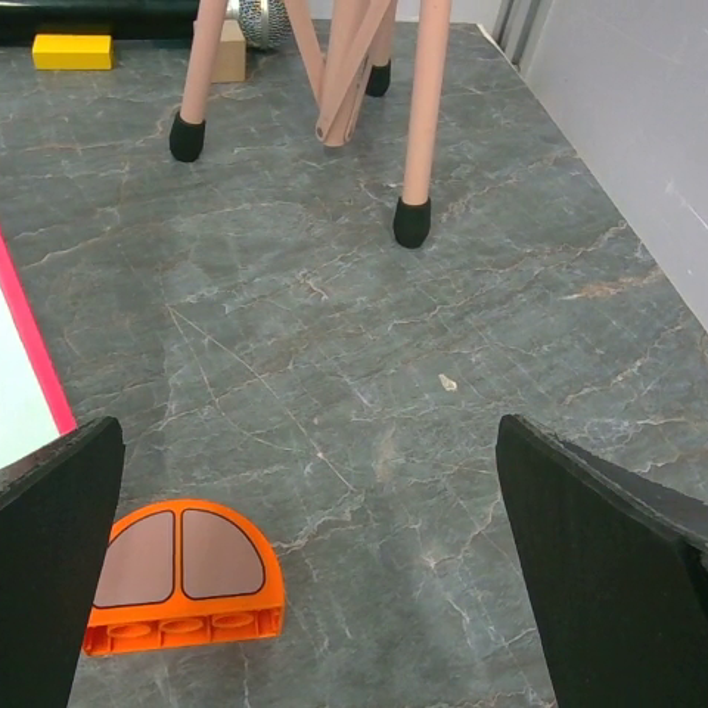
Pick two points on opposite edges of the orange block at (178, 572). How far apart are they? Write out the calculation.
Actual span ~ 4.4 cm
Edges: (171, 500), (187, 645)
Span in the image = sqrt((187 - 171)**2 + (645 - 500)**2) = 146 px
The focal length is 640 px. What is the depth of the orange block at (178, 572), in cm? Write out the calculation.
Depth = focal length * actual span / span in the image = 640 * 4.4 / 146 = 19.3 cm
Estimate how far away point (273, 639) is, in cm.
21.2
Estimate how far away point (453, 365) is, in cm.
29.7
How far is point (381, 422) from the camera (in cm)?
27.2
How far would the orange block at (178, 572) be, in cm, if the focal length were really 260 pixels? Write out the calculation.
Depth = focal length * actual span / span in the image = 260 * 4.4 / 146 = 7.8 cm
